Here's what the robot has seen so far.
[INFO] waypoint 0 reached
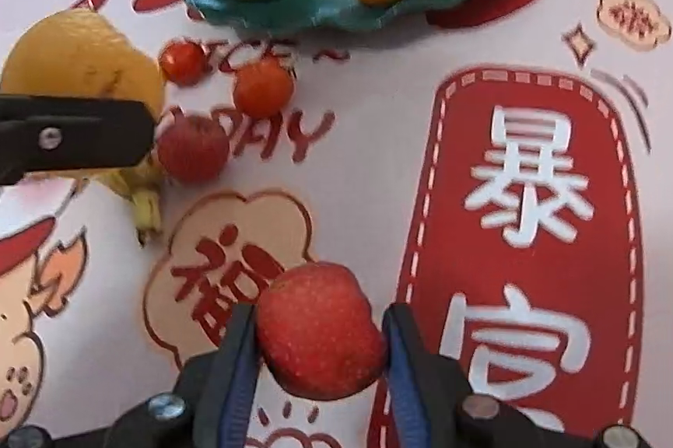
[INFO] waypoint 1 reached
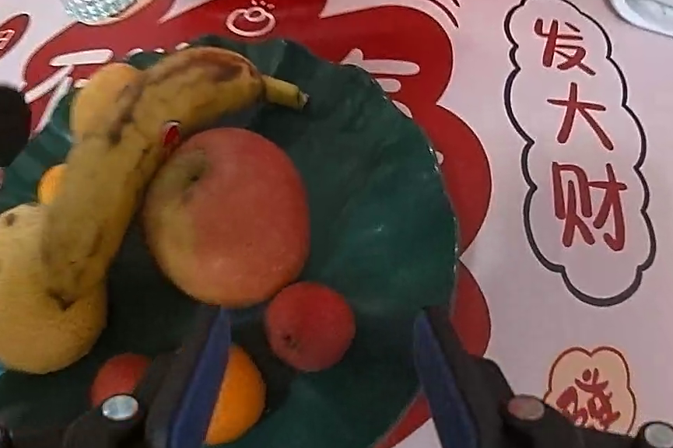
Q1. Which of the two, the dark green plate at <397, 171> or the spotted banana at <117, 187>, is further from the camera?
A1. the dark green plate

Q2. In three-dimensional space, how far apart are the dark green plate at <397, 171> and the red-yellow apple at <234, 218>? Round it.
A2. around 8 centimetres

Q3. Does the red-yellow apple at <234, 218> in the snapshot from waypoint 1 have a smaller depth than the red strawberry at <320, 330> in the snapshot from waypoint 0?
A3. no

